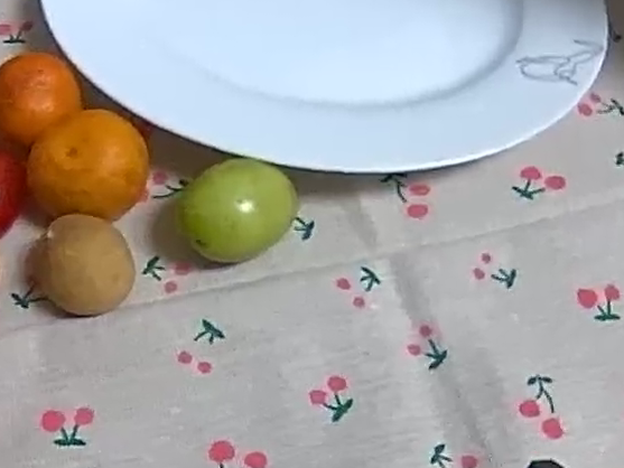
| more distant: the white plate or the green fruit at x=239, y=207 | the white plate |
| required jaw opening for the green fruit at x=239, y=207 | 3.3 centimeters |
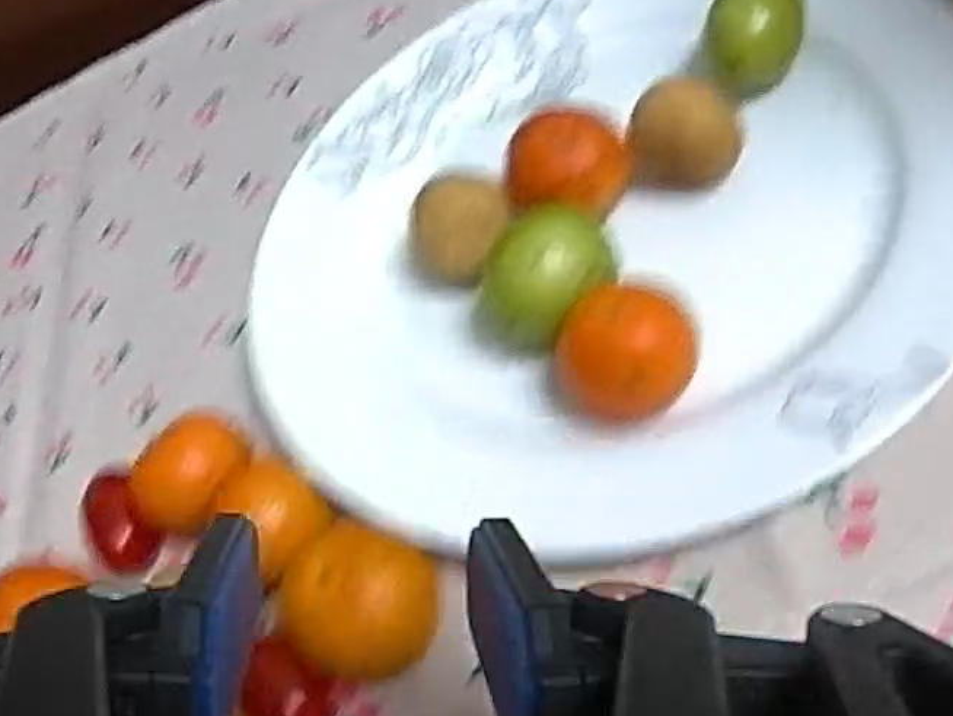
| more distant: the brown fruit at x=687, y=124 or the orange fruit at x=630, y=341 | the brown fruit |
